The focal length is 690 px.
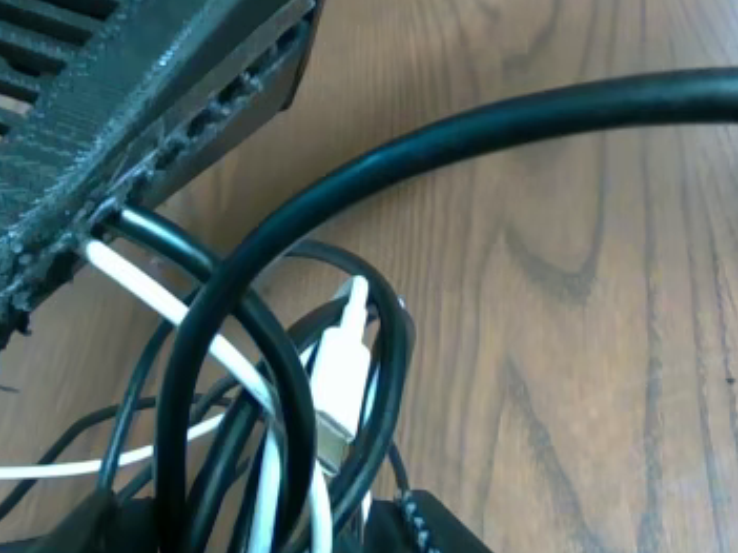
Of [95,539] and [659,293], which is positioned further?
[659,293]

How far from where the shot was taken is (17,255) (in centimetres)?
6.7

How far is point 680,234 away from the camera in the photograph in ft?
1.20

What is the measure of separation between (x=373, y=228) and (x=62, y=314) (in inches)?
8.65

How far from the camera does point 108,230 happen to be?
0.263 ft

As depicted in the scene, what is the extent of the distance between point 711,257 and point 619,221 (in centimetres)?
4.6

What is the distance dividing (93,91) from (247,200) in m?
0.39

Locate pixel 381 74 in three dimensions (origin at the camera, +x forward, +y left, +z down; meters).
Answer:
(0.492, -0.007, -0.143)

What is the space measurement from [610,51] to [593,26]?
1.06 inches

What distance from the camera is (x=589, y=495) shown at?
306mm

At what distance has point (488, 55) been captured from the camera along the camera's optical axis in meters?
0.47

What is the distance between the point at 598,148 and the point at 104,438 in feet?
1.08

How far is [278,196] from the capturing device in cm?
45.0

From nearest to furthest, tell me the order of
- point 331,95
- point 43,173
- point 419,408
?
point 43,173 → point 419,408 → point 331,95

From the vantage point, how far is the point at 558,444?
321mm

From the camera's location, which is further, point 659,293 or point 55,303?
point 55,303

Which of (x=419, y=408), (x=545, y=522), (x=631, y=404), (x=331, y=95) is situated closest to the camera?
(x=545, y=522)

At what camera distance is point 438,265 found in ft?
1.28

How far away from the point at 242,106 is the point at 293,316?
304mm

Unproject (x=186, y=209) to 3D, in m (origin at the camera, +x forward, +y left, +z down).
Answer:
(0.468, 0.129, -0.047)

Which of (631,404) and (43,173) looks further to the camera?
(631,404)

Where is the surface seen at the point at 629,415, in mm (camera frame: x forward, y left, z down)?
(321, -113, 62)

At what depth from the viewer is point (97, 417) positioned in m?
0.39
